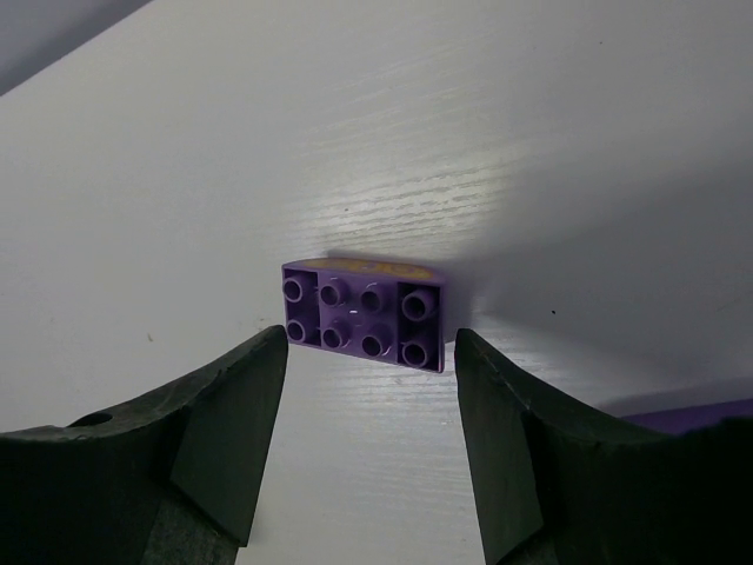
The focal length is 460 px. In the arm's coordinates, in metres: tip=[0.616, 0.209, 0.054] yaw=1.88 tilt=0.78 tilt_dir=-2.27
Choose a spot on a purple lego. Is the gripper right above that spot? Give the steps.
Purple lego: pixel (374, 311)
Going straight down, the gripper lands at: (376, 333)
Gap right in the image ≈ 0.000 m
Gap up in the image ≈ 0.009 m
Image right, in the arm's axes = (cos(yaw), sin(yaw)) = (cos(1.88), sin(1.88)) = (-0.304, 0.953)
Image up, in the arm's axes = (-sin(yaw), cos(yaw)) = (-0.953, -0.304)
Move = gap right · image right + gap up · image up = 0.000 · (-0.304, 0.953) + 0.009 · (-0.953, -0.304) = (-0.009, -0.003) m
Goal = tip + move = (0.616, 0.209) + (-0.009, -0.003) = (0.607, 0.206) m
Distance to move = √((-0.009)² + (-0.003)²) = 0.009 m
Lined up (within 0.02 m)? 0.009 < 0.02, so yes
